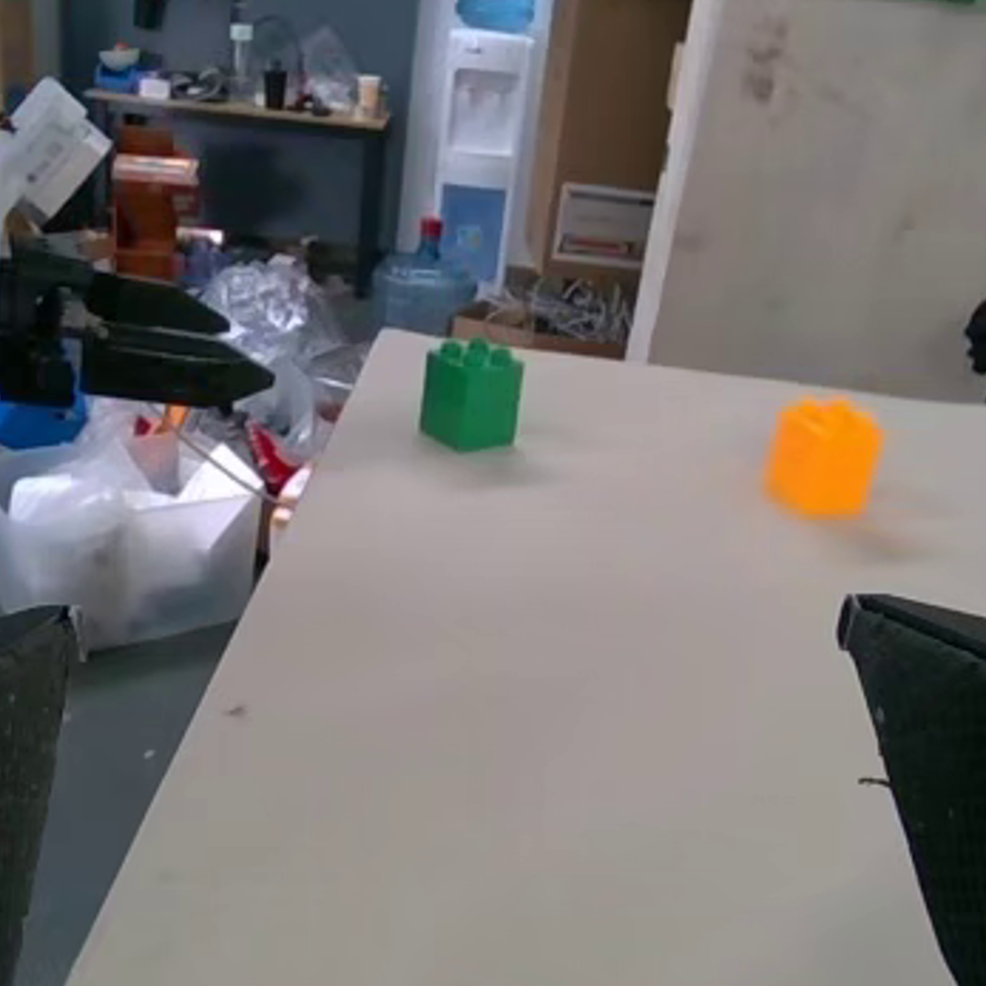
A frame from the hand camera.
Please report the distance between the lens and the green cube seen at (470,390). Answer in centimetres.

About 51.4cm

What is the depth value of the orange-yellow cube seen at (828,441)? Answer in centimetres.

About 49.2cm

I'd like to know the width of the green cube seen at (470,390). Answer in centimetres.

About 4.6cm

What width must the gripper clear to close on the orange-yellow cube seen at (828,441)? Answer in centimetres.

About 4.3cm

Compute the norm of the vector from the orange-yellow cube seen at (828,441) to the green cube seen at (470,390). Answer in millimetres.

About 161mm

